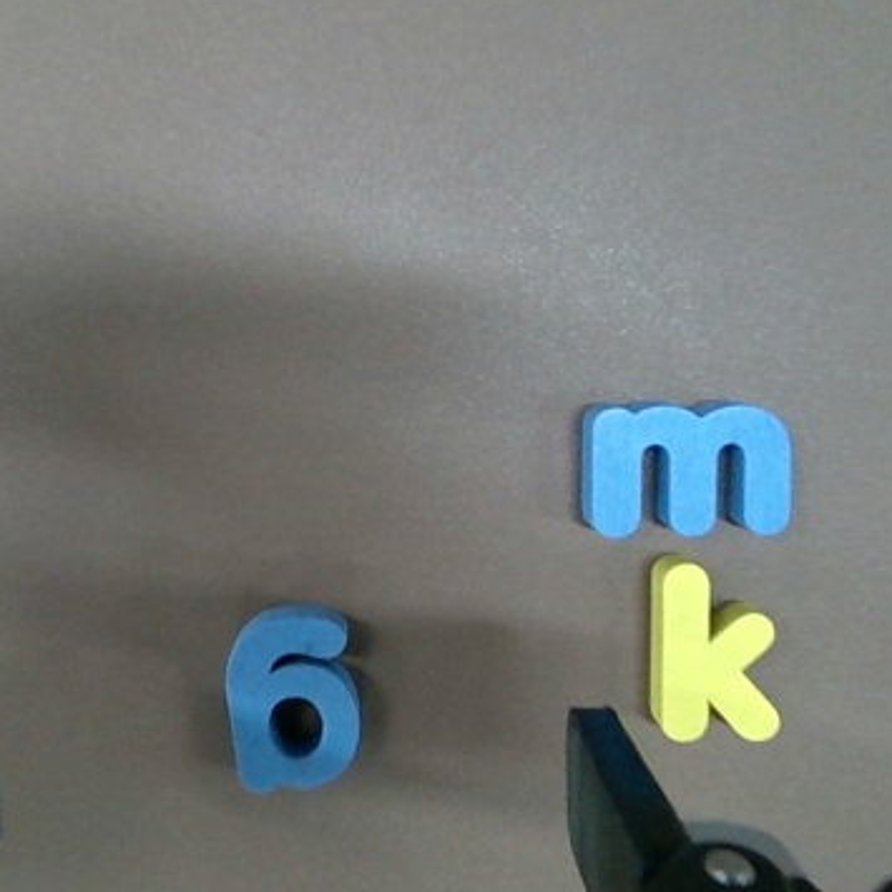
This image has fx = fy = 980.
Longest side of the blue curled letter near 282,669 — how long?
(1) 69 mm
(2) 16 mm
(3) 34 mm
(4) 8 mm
3
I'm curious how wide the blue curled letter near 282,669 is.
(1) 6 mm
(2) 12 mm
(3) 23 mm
3
